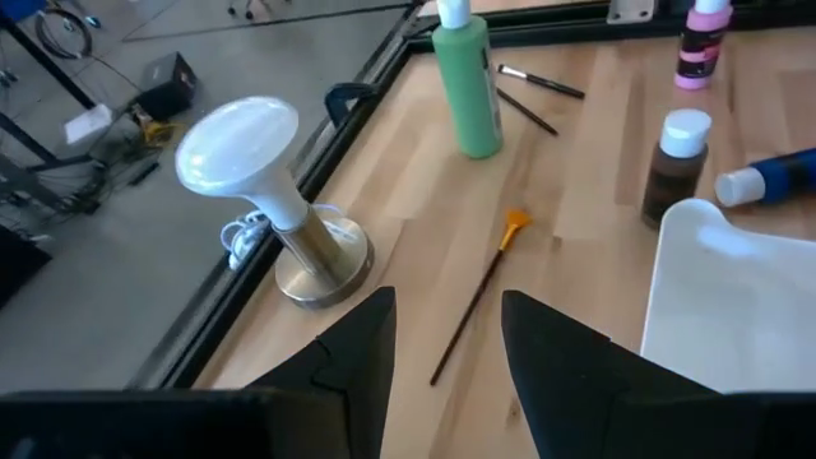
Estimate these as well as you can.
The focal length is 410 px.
The arm's lateral step to align the jaws with the teal bottle located at (460, 36) is 31 mm right.
Before approaching the white tray located at (729, 333), the arm must first move 200 mm right and 100 mm down.
The separation between the fingertips and the dark bottle located at (681, 151) measures 253 mm.
Ignoring sideways offset, the white tray located at (729, 333) is ahead of the fingertips along the gripper's pointing direction by 136 mm.
